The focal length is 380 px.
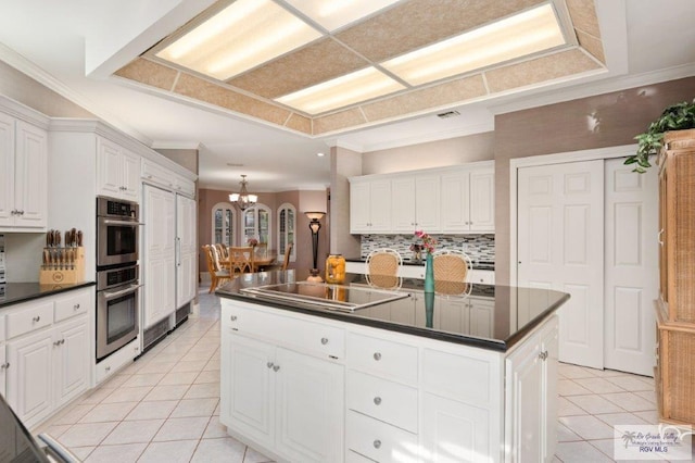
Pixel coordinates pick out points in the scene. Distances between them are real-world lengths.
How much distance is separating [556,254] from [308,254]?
7.97 metres

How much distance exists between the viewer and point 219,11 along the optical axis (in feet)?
7.89

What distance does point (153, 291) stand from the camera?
13.6ft

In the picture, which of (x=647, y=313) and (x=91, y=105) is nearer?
(x=647, y=313)

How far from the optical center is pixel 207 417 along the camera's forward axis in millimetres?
2619

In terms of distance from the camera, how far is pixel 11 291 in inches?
98.3

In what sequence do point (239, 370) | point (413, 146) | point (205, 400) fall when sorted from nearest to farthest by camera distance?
point (239, 370) < point (205, 400) < point (413, 146)

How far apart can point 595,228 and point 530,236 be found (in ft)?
1.86

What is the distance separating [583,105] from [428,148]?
6.80 ft

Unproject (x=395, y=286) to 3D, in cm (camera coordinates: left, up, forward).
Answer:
(-32, -36, 249)

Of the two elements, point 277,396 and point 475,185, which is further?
point 475,185

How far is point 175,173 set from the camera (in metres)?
4.80

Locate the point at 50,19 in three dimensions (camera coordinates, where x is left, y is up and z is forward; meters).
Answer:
(1.95, 1.40, 2.48)

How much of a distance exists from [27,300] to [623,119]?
4788mm

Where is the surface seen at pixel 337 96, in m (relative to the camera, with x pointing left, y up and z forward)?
(0.10, 1.37, 3.84)

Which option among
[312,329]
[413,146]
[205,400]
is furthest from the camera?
[413,146]

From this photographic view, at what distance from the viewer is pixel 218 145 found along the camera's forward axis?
18.8 feet

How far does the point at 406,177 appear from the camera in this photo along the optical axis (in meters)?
5.28

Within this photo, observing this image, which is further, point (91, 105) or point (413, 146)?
point (413, 146)

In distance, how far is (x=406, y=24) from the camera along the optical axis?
253 centimetres

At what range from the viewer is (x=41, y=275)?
9.28ft

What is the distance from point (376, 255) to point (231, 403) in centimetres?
182

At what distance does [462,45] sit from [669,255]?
77.5 inches
